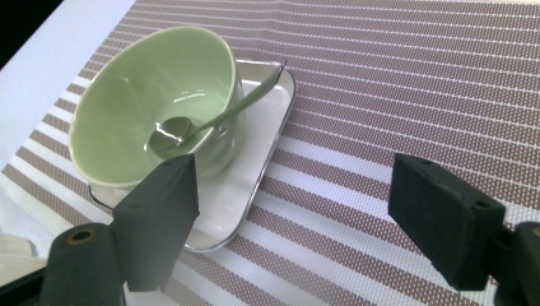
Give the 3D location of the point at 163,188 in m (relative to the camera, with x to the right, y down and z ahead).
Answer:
(-0.029, 0.010, 0.076)

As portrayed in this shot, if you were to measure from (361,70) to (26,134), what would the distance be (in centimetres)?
37.0

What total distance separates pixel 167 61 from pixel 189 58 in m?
0.019

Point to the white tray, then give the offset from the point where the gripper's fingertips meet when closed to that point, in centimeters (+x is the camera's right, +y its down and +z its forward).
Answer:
(255, 185), offset (-1.8, 1.6, 7.2)

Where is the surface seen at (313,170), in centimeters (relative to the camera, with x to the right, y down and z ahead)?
(3.1, 1.3, 19.2)

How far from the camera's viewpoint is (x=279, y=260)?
17.3cm

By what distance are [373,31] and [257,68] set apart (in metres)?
0.101

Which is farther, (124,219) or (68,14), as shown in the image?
(68,14)

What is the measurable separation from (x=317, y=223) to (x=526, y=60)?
0.174 meters

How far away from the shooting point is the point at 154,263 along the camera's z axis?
0.070m

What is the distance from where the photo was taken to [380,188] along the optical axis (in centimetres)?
17.4

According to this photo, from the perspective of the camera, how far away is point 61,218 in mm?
244

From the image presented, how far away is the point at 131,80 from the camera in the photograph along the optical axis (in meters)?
0.214

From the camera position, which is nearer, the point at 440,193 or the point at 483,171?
the point at 440,193

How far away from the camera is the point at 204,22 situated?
306mm

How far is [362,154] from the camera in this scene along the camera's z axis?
0.186 m

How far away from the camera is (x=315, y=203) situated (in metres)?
0.182

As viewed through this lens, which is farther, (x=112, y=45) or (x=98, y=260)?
(x=112, y=45)
